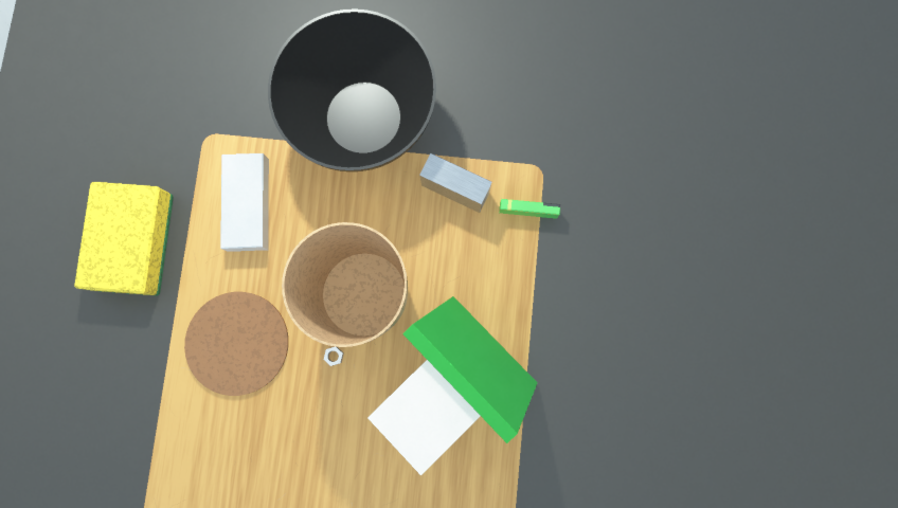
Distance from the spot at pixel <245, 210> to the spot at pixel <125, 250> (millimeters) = 113
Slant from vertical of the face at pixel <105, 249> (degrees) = 90
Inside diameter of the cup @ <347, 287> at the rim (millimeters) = 95
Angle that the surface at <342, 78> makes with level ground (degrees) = 53
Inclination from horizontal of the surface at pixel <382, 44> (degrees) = 64
